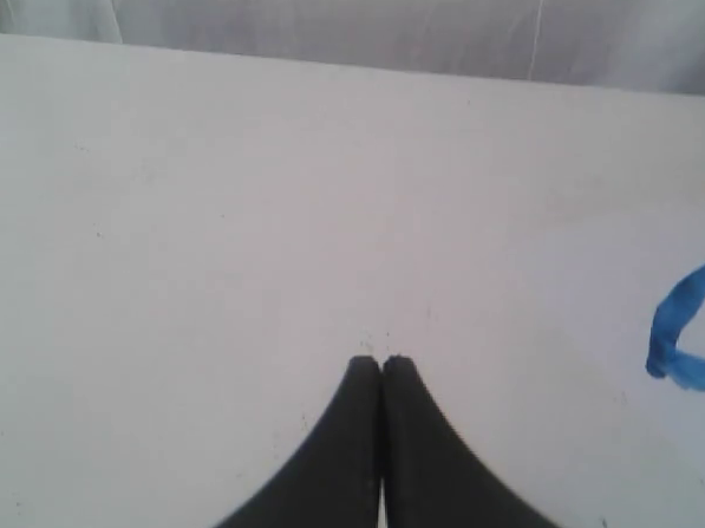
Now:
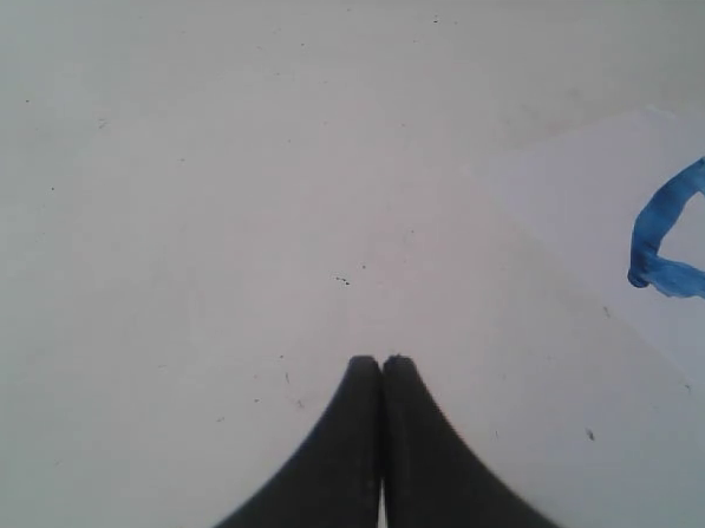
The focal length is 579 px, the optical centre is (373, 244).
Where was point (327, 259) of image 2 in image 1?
[354, 323]
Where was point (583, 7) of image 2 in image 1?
[611, 99]
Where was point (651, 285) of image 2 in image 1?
[668, 376]
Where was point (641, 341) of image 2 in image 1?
[657, 433]
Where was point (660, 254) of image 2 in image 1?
[679, 346]
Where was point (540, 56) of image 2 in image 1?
[567, 142]
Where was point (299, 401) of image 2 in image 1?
hidden
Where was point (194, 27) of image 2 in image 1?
[243, 91]
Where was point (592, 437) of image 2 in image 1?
[605, 525]
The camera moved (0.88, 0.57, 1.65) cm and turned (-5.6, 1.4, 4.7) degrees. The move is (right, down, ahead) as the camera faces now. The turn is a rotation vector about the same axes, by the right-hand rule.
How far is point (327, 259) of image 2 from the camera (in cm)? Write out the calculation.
In image 1: (354, 323)
Lens distortion: small
Corrected for the turn = (354, 323) rotated by (5.6, -1.4, -4.7) degrees = (344, 268)
Disparity in x = 344 − 327 = 17 px
Pixels from centre = 344 − 373 = -29 px
Depth = (focal length × move right − pixels from centre × move ahead) / disparity = (579 × 0.88 − (-29) × 1.65) / 17 = (509.52 − (-47.85)) / 17 = 557.37 / 17 = 32.8 cm
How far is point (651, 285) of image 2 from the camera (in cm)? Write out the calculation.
In image 1: (668, 376)
Lens distortion: small
Corrected for the turn = (668, 376) rotated by (5.6, -1.4, -4.7) degrees = (653, 293)
Disparity in y = 293 − 285 = 8 px, too small to triangulate
Estimated depth ≈ 31.8 cm
